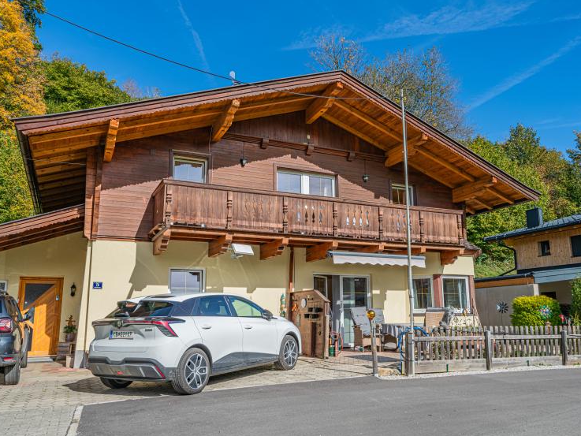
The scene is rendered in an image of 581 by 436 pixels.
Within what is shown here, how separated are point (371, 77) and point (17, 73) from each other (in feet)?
69.5

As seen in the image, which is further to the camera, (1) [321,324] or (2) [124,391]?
(1) [321,324]

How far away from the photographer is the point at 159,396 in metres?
7.66

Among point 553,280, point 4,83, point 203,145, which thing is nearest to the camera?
point 203,145

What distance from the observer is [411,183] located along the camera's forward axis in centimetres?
1675

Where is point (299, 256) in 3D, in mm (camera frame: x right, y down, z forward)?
(277, 1132, 14475)

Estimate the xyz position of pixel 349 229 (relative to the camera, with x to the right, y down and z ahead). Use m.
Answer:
(1.66, 0.31, 13.85)

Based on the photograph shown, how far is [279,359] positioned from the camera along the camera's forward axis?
9849 millimetres

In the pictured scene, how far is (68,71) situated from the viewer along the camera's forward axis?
132ft

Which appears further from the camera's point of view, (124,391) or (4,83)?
(4,83)

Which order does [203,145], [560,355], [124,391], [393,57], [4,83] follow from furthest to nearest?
1. [393,57]
2. [4,83]
3. [203,145]
4. [560,355]
5. [124,391]

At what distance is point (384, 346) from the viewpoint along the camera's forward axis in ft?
46.0

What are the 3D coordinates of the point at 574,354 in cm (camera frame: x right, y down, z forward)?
(693, 333, 1201)

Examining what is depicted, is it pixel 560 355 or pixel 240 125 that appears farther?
pixel 240 125

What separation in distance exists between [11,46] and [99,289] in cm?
2169

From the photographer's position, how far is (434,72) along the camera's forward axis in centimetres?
3450

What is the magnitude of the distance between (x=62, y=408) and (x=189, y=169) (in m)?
8.15

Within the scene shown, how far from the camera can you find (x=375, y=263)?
1365 centimetres

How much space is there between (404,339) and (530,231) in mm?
17047

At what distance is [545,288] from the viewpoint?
24.1 m

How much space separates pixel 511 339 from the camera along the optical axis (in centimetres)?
1113

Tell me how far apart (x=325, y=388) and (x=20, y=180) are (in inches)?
804

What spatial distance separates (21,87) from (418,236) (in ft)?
80.3
